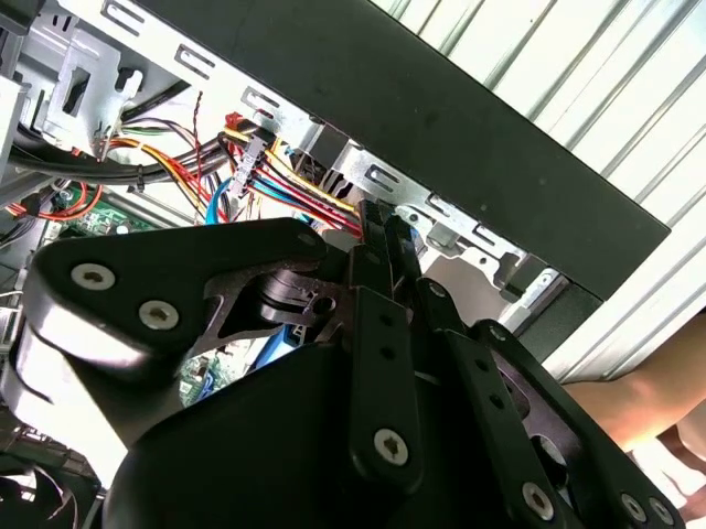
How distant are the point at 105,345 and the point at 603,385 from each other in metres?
0.462

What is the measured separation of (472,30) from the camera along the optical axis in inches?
11.15

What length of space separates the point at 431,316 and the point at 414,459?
5.4 cm

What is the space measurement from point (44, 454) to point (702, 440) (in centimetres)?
66.9

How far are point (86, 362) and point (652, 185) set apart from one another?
0.396 metres

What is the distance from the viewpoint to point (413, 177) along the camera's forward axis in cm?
14.6

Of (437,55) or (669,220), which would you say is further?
(669,220)

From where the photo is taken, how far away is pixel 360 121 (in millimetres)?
137

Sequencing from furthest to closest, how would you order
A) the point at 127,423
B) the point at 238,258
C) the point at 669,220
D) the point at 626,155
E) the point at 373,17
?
the point at 669,220 → the point at 626,155 → the point at 373,17 → the point at 238,258 → the point at 127,423

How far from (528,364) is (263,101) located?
0.110 metres

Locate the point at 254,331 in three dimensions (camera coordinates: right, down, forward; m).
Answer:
(-0.025, 0.018, 0.113)

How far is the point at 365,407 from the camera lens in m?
0.068

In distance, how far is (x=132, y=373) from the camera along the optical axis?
67 mm

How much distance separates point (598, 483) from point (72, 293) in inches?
3.93

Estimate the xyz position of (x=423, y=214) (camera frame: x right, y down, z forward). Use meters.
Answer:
(0.028, -0.019, 0.168)

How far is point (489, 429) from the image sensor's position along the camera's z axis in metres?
0.076

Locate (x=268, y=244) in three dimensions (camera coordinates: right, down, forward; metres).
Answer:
(-0.019, -0.004, 0.101)

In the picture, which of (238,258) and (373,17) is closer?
(238,258)

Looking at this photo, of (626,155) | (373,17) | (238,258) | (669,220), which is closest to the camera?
(238,258)

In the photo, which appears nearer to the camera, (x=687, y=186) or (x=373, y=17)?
(x=373, y=17)

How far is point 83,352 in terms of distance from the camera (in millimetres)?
66

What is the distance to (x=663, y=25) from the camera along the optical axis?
0.288m

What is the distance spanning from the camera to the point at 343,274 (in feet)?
0.389
